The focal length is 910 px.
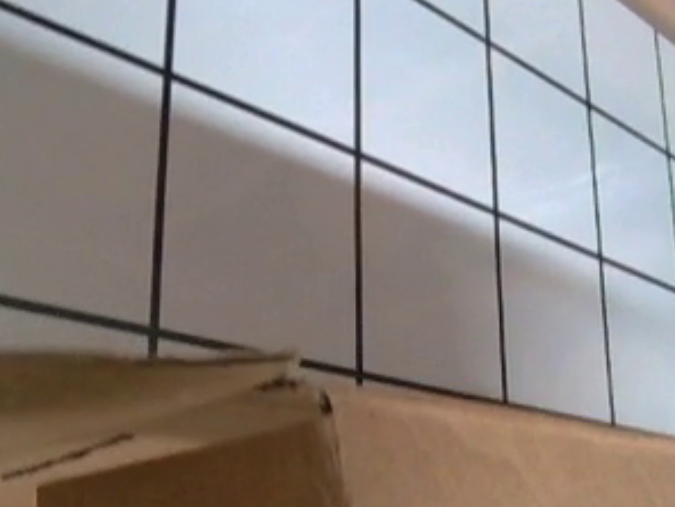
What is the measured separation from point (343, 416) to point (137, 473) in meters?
0.036

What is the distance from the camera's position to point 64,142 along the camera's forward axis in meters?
0.306

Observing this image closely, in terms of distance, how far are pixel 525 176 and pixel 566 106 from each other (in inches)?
3.02

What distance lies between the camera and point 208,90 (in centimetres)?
35.6

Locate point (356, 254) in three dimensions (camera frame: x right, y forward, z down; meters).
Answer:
(0.008, 0.391, 0.001)

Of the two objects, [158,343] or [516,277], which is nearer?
[158,343]

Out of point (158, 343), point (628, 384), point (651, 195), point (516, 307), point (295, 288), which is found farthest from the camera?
point (651, 195)

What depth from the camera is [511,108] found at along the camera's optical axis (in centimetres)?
50.8

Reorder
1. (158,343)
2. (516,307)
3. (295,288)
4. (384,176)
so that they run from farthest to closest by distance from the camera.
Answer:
(516,307) → (384,176) → (295,288) → (158,343)

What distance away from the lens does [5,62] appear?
298mm

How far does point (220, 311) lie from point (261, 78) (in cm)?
10.4

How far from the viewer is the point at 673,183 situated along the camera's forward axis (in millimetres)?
632

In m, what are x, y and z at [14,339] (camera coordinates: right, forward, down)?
(-0.100, 0.274, 0.026)

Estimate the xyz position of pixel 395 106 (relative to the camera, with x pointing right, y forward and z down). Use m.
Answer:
(0.027, 0.436, -0.069)

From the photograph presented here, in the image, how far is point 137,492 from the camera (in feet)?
0.467

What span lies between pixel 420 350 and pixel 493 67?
181 millimetres

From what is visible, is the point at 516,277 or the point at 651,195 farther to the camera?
the point at 651,195

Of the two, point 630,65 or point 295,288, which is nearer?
point 295,288

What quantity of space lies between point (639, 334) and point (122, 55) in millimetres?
359

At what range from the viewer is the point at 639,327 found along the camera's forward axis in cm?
54.9

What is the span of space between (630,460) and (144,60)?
0.227 m

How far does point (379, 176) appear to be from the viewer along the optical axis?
415mm

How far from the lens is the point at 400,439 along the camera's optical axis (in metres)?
0.145
